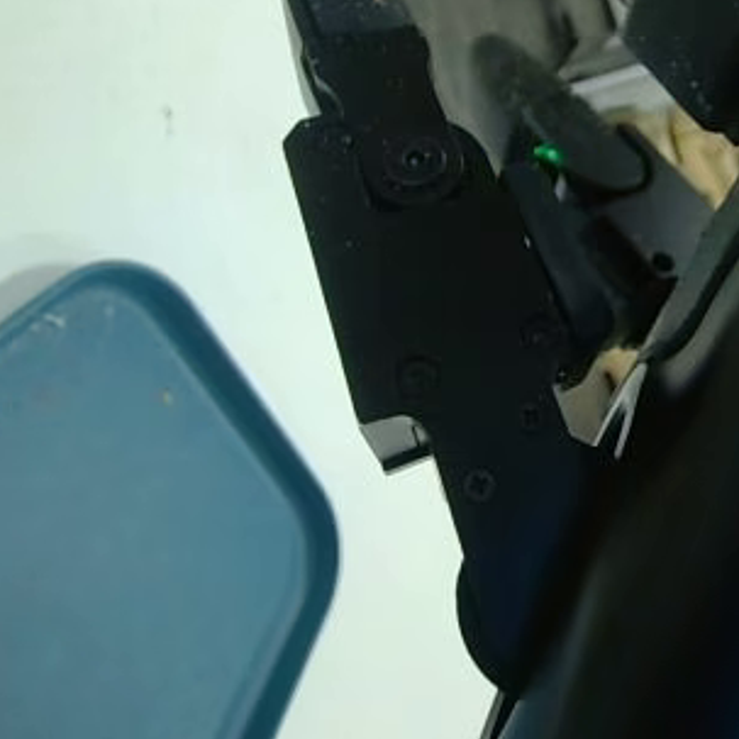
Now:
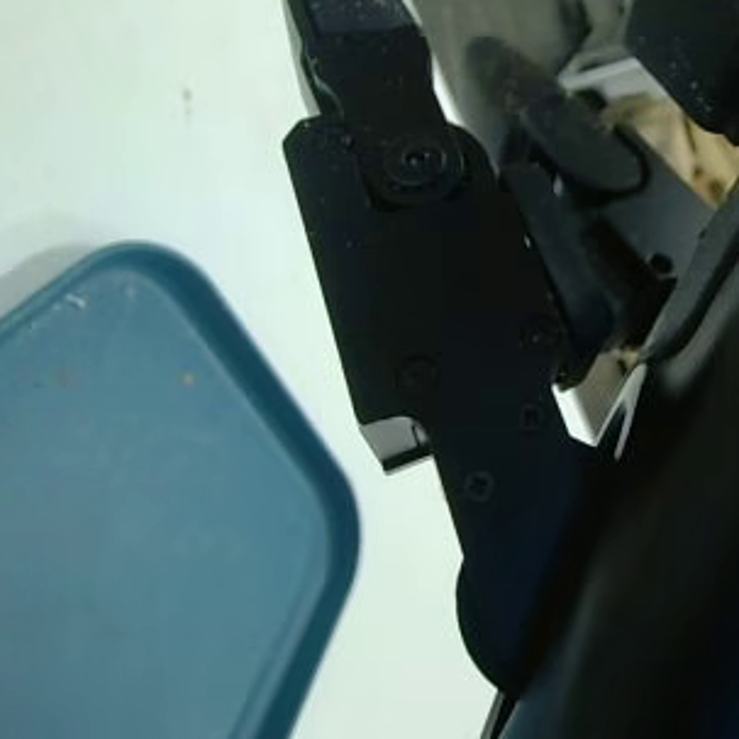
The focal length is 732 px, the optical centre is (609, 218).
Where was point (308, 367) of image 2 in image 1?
[286, 384]
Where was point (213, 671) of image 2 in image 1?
[189, 689]
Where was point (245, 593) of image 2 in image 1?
[221, 611]
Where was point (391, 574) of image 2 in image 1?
[370, 590]
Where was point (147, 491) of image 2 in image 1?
[124, 509]
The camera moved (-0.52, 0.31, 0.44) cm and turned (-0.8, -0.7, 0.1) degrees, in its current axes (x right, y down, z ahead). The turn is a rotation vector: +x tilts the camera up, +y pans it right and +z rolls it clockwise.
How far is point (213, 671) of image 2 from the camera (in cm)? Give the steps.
Same point in image 1: (189, 689)
Lens distortion: small
Without the rotation = (189, 689) rotated by (0.8, 0.7, -0.1) degrees = (205, 672)
Shift in x = 205 - 213 = -8 px, too small to triangulate
Depth by eye ≈ 23.0 cm
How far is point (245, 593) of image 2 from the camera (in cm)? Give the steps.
Same point in image 1: (221, 611)
Lens distortion: small
Without the rotation = (221, 611) rotated by (0.8, 0.7, -0.1) degrees = (236, 596)
Shift in x = 236 - 245 = -9 px, too small to triangulate
Depth by eye ≈ 24.9 cm
